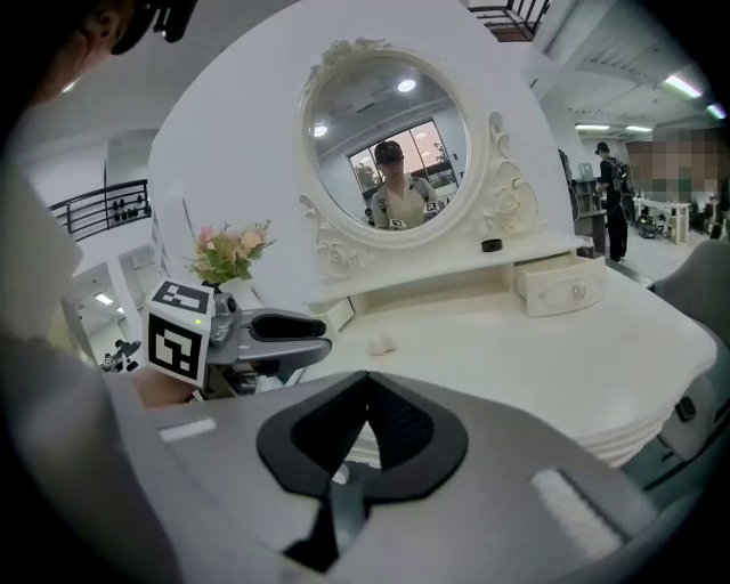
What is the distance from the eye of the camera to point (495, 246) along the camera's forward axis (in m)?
0.333

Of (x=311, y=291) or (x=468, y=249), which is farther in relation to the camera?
(x=311, y=291)

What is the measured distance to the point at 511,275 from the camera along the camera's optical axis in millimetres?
308

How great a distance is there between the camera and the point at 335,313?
1.438ft

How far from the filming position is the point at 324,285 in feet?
2.038

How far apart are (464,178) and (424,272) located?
25.1 cm

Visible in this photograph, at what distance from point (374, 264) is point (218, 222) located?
3.154 ft

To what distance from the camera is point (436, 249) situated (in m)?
0.437

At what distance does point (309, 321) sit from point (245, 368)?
3.95 inches

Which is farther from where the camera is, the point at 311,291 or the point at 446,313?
the point at 311,291

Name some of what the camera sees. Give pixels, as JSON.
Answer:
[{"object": "oval mirror", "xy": [389, 144]}]

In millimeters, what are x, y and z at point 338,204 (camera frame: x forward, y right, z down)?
(510, -95, -264)

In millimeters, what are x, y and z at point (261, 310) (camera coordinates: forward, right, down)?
(211, -144, 31)

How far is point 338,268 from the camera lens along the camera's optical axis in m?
0.569

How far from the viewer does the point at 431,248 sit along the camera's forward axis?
17.29 inches

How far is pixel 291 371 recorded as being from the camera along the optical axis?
0.165 m

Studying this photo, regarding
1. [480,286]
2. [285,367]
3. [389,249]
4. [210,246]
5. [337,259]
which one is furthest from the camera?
[337,259]

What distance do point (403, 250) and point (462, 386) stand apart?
0.366 metres
